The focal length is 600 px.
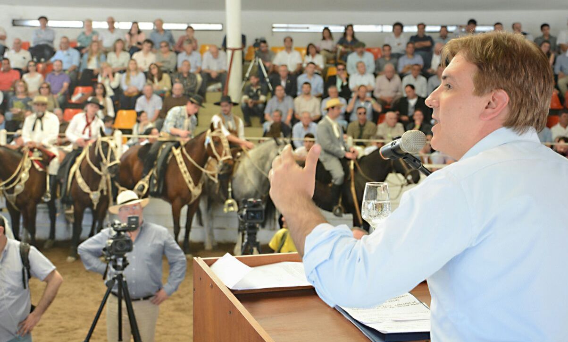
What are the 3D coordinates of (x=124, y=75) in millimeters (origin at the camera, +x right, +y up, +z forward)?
(-3237, 1942, 12212)

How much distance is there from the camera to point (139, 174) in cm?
899

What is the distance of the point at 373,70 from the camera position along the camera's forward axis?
41.3 ft

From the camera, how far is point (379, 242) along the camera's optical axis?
1.11 metres

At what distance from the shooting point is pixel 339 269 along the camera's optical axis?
1131 millimetres

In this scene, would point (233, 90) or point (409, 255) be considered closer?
point (409, 255)

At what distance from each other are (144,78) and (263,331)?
37.4 ft

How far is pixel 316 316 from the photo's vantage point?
1658 mm

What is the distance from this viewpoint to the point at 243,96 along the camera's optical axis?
12.0 meters

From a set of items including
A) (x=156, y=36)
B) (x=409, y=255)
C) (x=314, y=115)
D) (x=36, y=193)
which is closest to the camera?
(x=409, y=255)

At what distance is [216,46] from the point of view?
13064 mm

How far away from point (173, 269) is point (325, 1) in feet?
35.8

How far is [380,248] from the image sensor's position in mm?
1101

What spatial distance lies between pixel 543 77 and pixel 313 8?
14052 mm

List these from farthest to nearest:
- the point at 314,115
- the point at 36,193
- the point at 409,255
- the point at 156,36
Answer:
the point at 156,36 → the point at 314,115 → the point at 36,193 → the point at 409,255

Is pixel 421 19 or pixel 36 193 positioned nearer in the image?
pixel 36 193

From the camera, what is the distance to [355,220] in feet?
29.4

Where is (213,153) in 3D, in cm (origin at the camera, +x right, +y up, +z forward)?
(-98, 25, 841)

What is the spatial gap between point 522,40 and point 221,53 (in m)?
11.8

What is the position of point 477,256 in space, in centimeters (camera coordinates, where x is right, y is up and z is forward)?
(36, -16, 111)

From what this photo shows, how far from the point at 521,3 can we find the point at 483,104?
1450cm

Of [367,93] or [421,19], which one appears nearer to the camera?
[367,93]

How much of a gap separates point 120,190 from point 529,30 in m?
10.7
